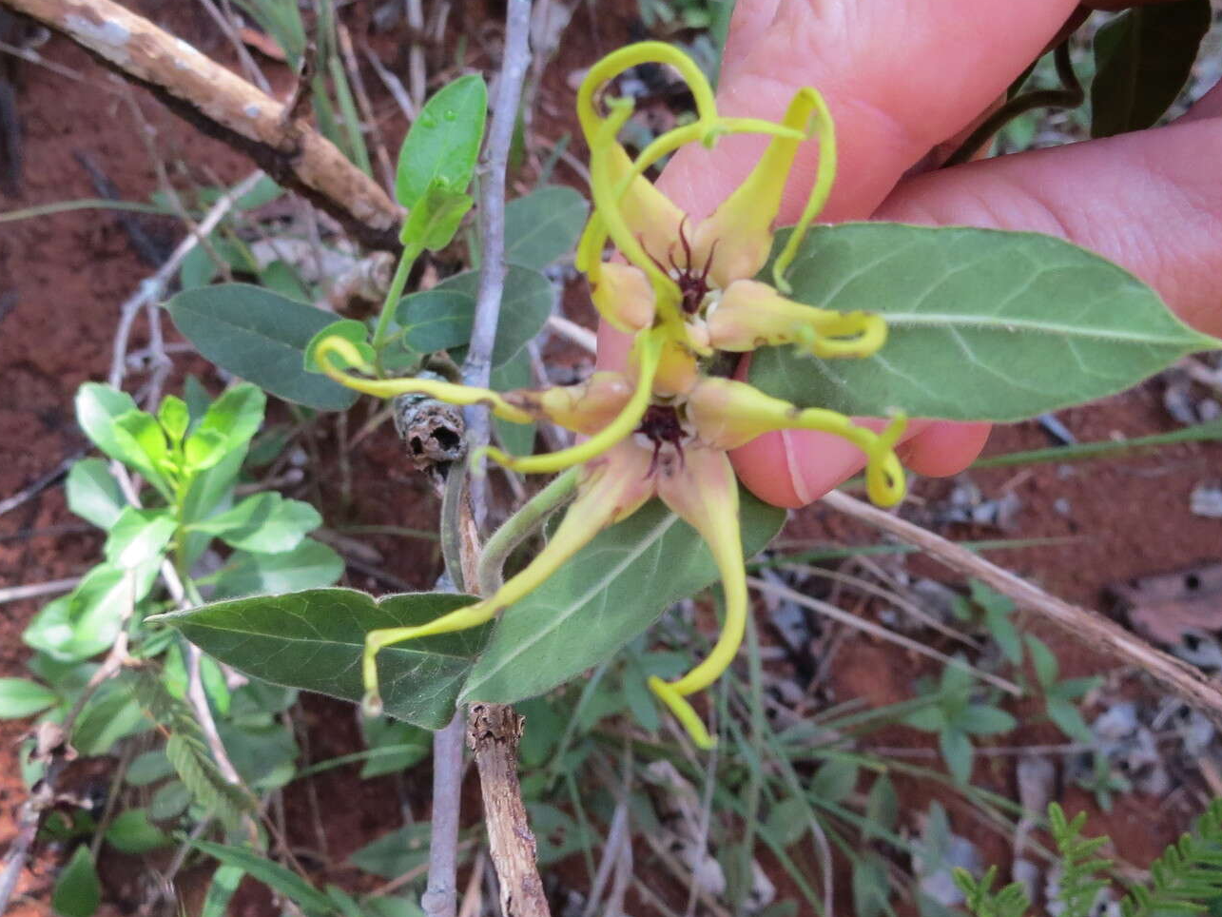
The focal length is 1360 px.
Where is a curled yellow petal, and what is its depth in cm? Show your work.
Location: (721, 536)
Opposite edges: (702, 746), (709, 449)
Apparent size = sqrt((709 - 702)**2 + (746 - 449)**2) = 297 px
Actual size ~ 2.9 cm
Distance from the camera = focal length * actual size / apparent size = 1360 * 2.9 / 297 = 13.3 cm
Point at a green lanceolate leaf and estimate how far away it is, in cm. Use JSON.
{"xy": [974, 324], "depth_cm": 12.6}
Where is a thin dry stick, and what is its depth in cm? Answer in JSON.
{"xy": [1115, 648], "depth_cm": 21.2}
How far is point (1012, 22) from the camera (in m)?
0.192
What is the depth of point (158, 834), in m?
0.265
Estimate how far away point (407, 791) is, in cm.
30.4
